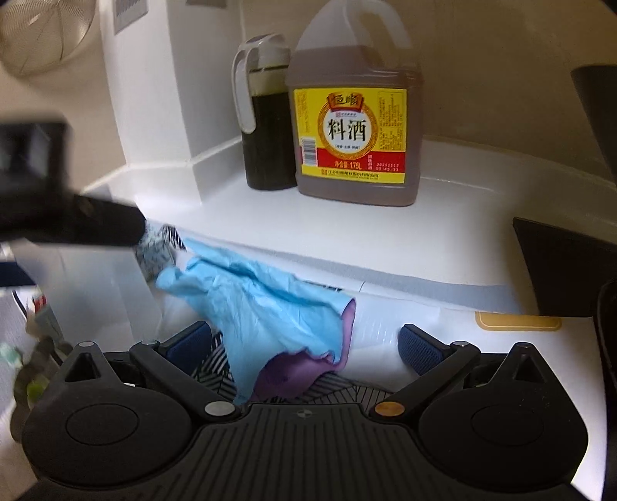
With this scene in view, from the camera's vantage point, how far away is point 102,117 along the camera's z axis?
32.1cm

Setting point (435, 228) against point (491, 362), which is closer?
point (491, 362)

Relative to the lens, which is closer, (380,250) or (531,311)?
(531,311)

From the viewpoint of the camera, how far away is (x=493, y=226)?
0.805 feet

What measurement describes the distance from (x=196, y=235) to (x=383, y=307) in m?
0.196

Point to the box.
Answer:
(89, 285)

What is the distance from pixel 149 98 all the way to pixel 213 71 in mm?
97

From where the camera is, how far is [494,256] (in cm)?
20.8

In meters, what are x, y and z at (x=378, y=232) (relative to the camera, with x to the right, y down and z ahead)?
(0.064, -0.022, 0.251)

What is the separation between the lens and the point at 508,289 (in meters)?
0.176

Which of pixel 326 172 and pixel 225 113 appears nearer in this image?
pixel 326 172

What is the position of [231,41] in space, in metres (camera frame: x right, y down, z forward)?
(-0.112, -0.327, 0.342)

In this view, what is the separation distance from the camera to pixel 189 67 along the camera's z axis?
0.299 metres

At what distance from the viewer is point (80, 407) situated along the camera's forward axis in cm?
4.2

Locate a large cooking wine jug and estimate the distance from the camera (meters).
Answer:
(355, 116), 0.243 meters

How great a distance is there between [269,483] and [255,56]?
35.1 cm

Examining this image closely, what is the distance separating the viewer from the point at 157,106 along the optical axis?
0.309 metres

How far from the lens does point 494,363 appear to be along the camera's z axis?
7.3cm

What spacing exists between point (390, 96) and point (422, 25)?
0.490 feet

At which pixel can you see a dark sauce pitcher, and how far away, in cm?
(266,116), 29.8 cm
